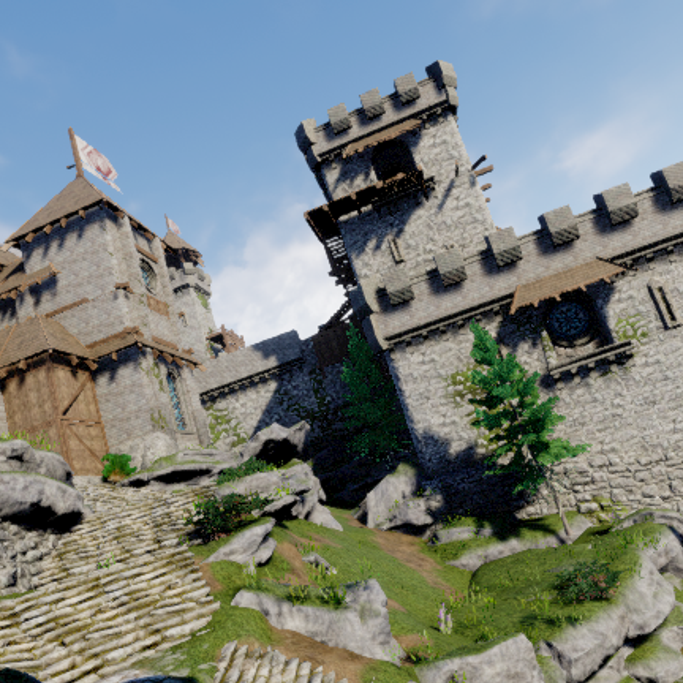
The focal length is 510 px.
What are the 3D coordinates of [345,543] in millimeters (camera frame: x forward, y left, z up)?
(20415, -186, -8507)

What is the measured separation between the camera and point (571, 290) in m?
26.3

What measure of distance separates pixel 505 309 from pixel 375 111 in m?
18.5

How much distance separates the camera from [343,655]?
10.2 metres

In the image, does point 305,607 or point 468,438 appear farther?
point 468,438

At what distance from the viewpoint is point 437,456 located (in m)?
26.6

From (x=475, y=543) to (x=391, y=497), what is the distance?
592 centimetres

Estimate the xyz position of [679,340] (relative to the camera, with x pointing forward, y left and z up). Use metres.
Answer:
(25.23, -16.97, -0.05)

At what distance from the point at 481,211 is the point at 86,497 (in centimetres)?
2884

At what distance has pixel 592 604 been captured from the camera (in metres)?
14.2

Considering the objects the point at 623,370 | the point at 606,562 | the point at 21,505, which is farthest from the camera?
the point at 623,370

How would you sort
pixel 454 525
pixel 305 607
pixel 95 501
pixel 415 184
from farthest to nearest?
1. pixel 415 184
2. pixel 454 525
3. pixel 95 501
4. pixel 305 607

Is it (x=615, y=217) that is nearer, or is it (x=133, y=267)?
(x=615, y=217)

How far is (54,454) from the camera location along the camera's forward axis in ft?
58.3

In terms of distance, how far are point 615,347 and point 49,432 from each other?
2866cm

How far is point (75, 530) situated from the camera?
1674cm

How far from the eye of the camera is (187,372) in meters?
32.9

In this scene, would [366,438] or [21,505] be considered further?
[366,438]

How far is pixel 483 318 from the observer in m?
27.8

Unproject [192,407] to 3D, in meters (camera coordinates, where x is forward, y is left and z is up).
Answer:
(31.95, 9.42, -4.27)

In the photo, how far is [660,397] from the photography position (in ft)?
81.4

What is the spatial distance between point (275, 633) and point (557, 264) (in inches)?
923

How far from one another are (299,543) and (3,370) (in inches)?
751
